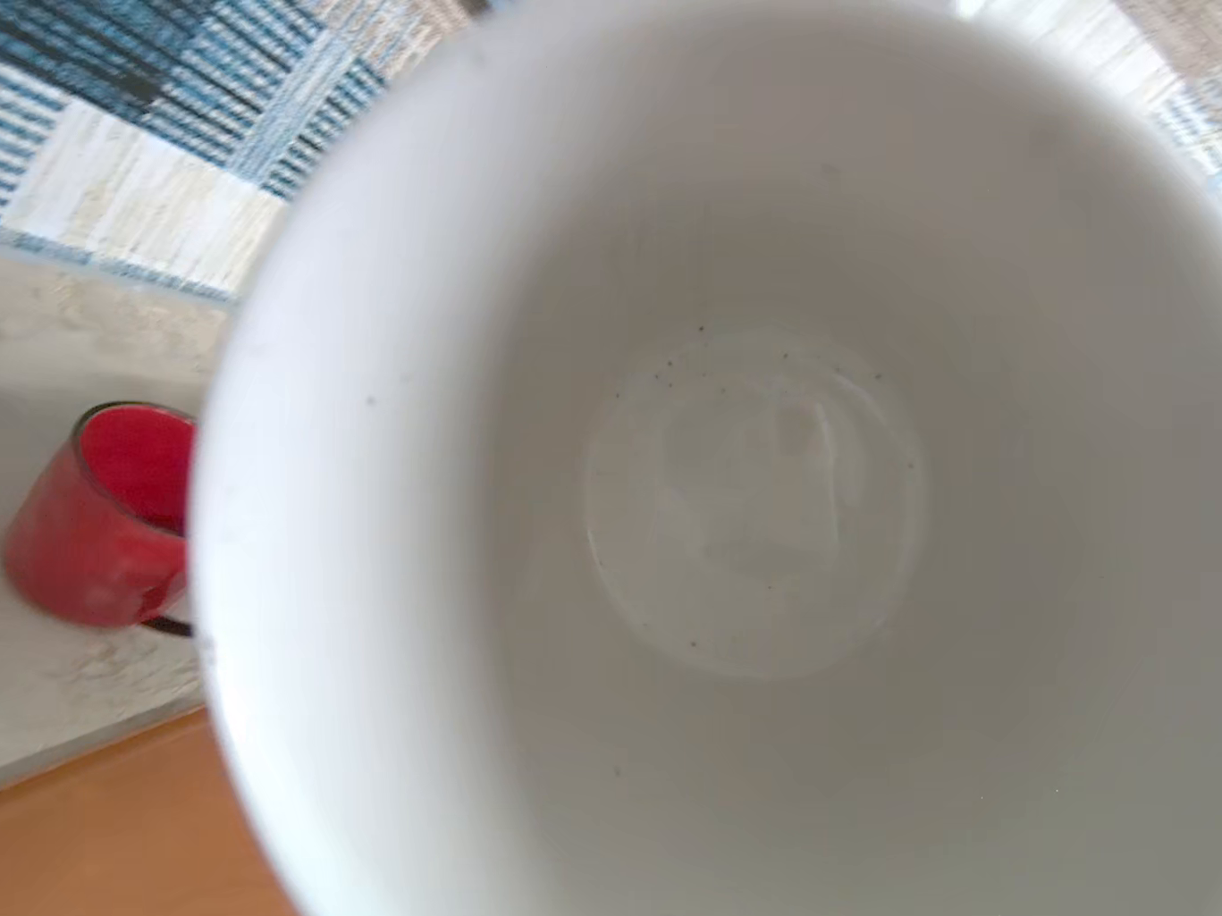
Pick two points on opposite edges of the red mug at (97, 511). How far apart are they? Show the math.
Actual size ≈ 10.9 cm
Opposite edges: (94, 626), (100, 405)
Size in pixels = √((100 - 94)² + (626 - 405)²) = 221 px
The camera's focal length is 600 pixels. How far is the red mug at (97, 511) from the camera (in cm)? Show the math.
Depth = focal length · actual size / size in pixels = 600 · 10.9 / 221 = 29.6 cm
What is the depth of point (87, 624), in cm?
32.5
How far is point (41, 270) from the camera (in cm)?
43.7
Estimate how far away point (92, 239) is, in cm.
49.0
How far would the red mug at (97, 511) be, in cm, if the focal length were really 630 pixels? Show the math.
Depth = focal length · actual size / size in pixels = 630 · 10.9 / 221 = 31.1 cm
